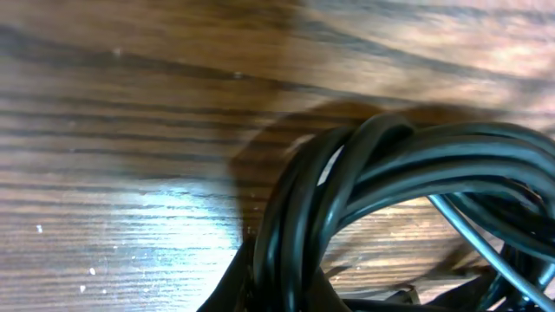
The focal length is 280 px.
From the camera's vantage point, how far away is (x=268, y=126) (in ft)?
0.231

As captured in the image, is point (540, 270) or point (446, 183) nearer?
point (446, 183)

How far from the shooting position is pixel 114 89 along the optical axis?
0.060m

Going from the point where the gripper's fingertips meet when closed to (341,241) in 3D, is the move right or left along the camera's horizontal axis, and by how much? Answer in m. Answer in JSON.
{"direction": "right", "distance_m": 0.023}

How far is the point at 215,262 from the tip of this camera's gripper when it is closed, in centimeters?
2.2

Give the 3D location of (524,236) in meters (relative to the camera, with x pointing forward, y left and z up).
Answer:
(0.089, -0.079, -0.026)

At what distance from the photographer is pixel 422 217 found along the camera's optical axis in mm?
98

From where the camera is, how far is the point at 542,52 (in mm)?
69

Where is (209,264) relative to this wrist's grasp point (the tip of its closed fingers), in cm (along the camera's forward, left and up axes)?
(0.3, 2.3, -0.4)

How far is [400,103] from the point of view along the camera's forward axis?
0.072 m

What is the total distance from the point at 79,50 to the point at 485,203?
4.54 inches

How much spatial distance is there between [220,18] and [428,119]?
0.058 m

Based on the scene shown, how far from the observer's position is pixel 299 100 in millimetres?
67

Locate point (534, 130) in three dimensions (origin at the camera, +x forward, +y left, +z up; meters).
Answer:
(0.081, -0.074, 0.008)

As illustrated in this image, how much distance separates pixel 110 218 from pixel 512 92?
0.116 m

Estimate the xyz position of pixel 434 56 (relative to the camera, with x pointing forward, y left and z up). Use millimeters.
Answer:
(66, -36, 23)

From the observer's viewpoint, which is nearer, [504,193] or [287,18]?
[287,18]

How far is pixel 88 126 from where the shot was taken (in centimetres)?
6.4

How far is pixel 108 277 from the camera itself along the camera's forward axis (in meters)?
0.096

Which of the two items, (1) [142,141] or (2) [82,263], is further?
(2) [82,263]

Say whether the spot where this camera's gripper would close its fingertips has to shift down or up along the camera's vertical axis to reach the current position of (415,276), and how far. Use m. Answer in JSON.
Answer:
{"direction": "down", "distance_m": 0.018}

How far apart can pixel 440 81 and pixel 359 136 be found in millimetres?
25

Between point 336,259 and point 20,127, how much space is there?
0.101 metres

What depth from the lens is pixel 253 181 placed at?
80 millimetres

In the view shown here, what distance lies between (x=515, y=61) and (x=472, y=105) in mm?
13
